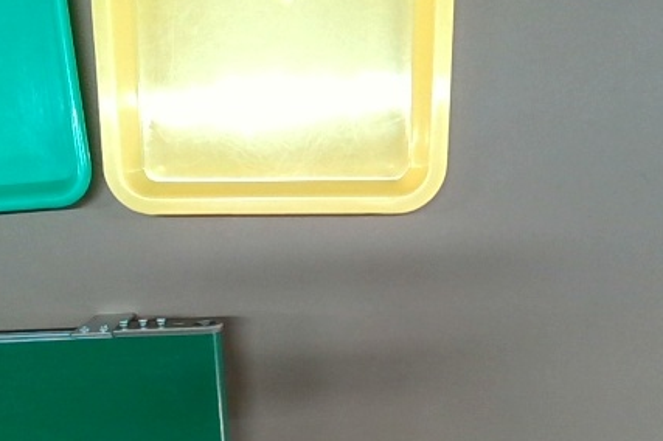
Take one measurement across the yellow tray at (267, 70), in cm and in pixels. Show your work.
Actual span ≈ 26.5 cm
Opposite edges: (97, 73), (451, 73)
Span in the image = 451 - 97 = 354 px
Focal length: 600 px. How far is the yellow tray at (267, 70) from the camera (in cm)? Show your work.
Depth = focal length · actual span / span in the image = 600 · 26.5 / 354 = 44.9 cm
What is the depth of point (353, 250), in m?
0.499
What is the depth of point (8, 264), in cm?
51.2
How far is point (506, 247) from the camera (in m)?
0.494
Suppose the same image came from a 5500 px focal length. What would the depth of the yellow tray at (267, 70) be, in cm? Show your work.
Depth = focal length · actual span / span in the image = 5500 · 26.5 / 354 = 411.7 cm
